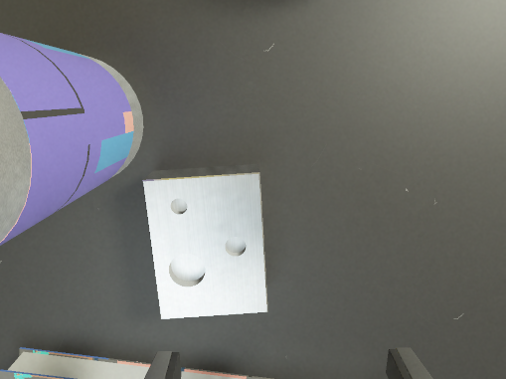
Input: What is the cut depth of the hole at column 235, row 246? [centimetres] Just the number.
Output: 0.4
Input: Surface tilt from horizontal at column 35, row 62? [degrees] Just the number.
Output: 90
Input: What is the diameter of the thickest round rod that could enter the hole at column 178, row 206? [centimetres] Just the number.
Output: 0.7
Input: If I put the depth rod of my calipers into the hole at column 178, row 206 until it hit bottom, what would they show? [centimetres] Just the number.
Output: 0.4
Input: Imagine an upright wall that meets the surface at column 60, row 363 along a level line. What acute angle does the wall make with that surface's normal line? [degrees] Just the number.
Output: 90
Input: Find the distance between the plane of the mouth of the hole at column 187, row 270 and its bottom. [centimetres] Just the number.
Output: 0.5
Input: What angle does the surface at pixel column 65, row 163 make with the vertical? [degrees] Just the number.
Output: 0
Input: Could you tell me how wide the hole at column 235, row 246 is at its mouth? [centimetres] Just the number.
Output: 0.9
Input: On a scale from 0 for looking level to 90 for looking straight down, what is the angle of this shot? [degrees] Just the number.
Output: 76
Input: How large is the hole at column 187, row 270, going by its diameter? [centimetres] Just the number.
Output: 1.5
